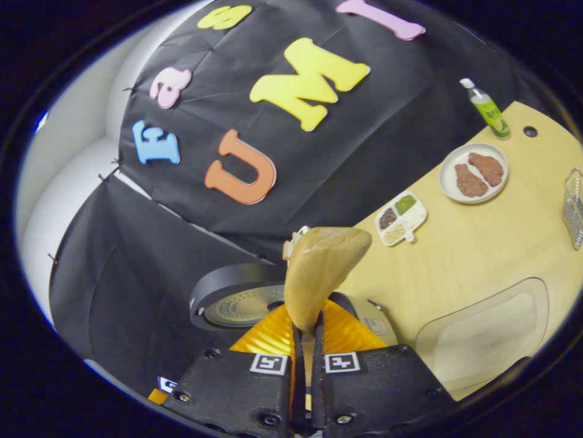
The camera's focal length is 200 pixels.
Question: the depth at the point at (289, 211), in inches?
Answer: 32.9 inches

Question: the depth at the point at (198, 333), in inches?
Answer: 34.9 inches

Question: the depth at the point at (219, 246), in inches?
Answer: 34.8 inches

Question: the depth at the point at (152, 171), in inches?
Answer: 28.4 inches

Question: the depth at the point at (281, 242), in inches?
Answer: 36.6 inches

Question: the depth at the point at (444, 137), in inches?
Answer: 18.5 inches

